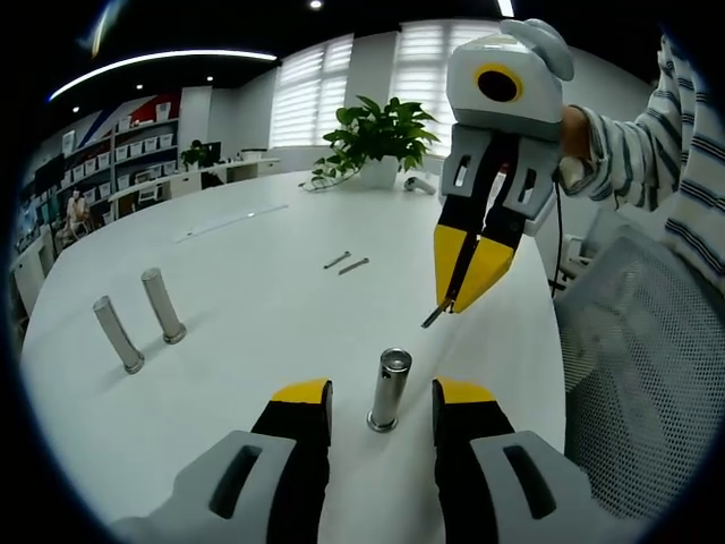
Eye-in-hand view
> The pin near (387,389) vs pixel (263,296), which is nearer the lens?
That's the pin near (387,389).
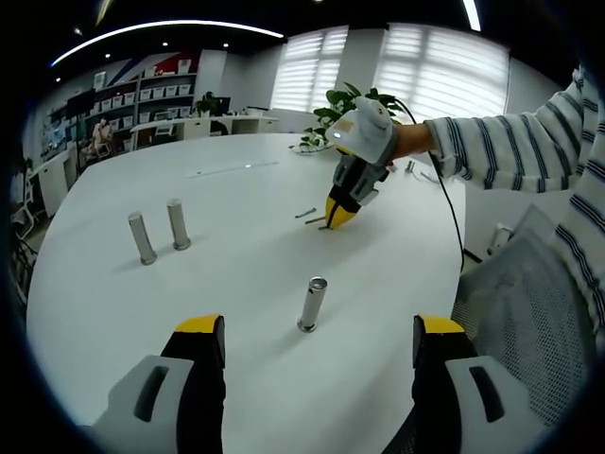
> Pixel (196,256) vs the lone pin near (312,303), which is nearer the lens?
That's the lone pin near (312,303).
